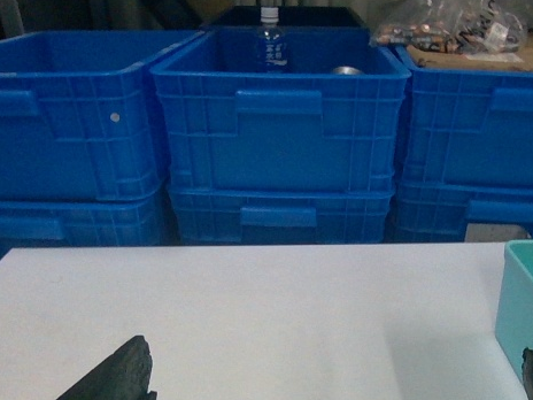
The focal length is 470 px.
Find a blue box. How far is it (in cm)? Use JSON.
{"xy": [307, 129], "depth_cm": 58.5}
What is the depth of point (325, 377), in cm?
41.8
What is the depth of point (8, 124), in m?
0.543
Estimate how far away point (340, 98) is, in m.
0.564
